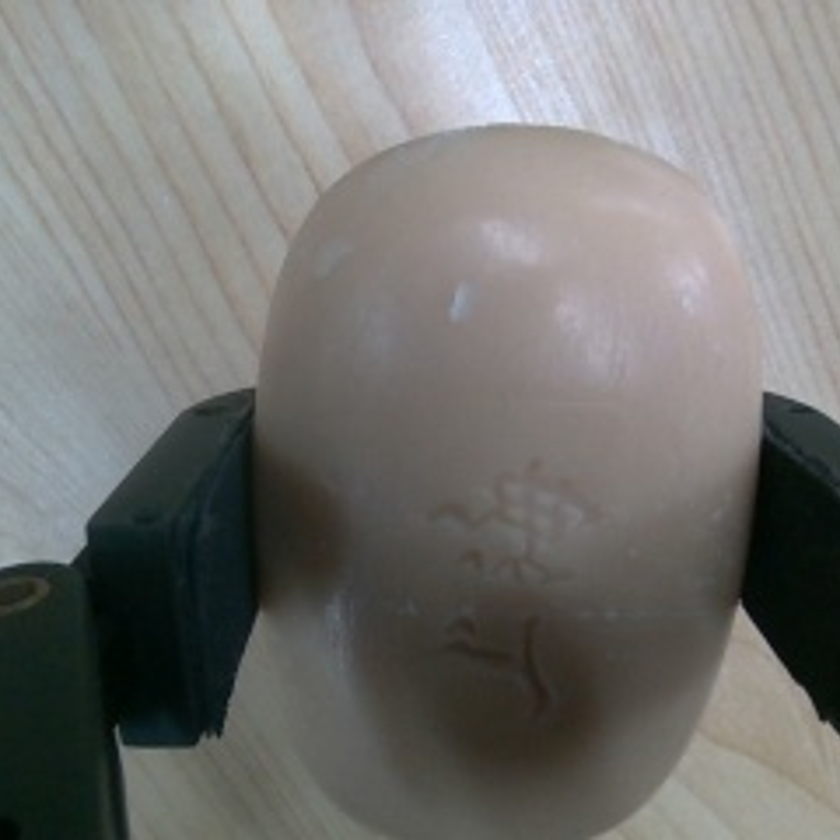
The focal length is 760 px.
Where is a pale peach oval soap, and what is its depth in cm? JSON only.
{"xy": [509, 386], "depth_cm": 7.3}
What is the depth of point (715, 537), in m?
0.08
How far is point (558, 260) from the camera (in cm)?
7.2
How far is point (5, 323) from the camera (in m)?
0.14
